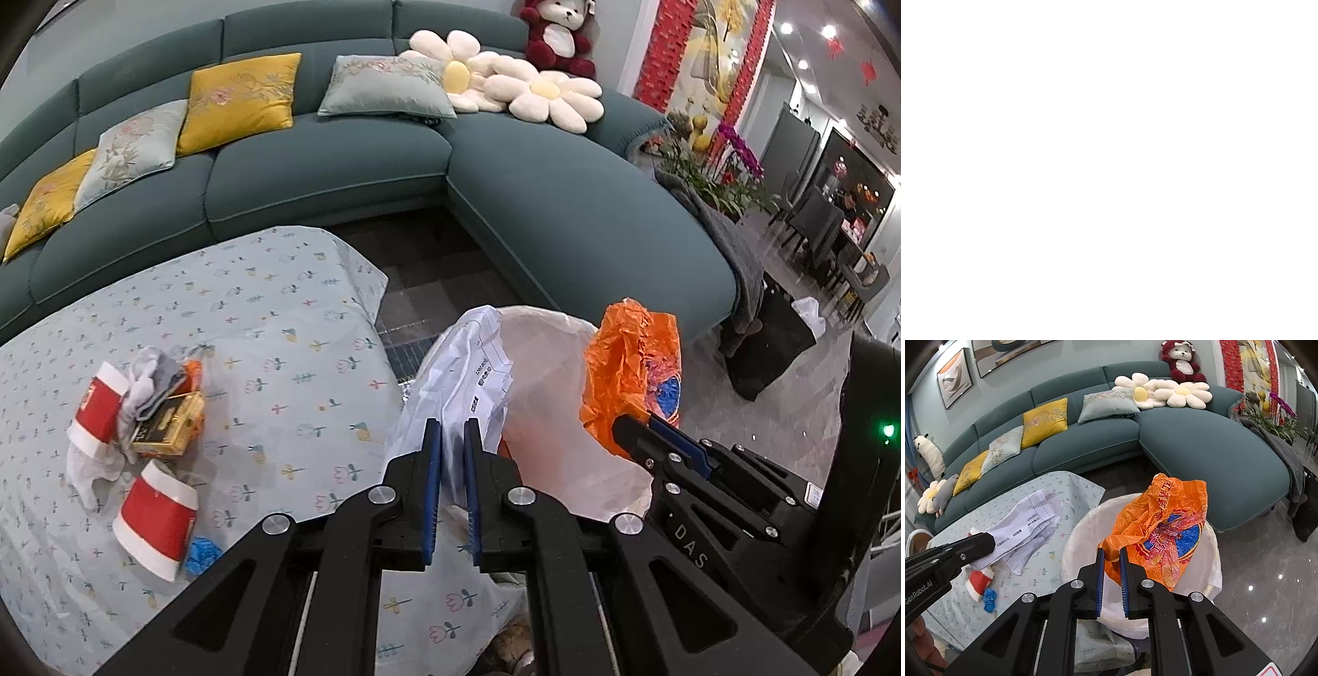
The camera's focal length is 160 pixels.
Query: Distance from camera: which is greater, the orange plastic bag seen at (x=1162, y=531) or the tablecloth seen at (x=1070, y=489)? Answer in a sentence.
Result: My answer is the tablecloth.
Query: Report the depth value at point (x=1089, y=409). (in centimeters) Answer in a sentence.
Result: It's 94.5 centimetres away.
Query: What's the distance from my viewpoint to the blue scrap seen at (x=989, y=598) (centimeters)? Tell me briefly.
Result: Around 22.5 centimetres.
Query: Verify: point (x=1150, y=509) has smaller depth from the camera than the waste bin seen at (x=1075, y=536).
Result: yes
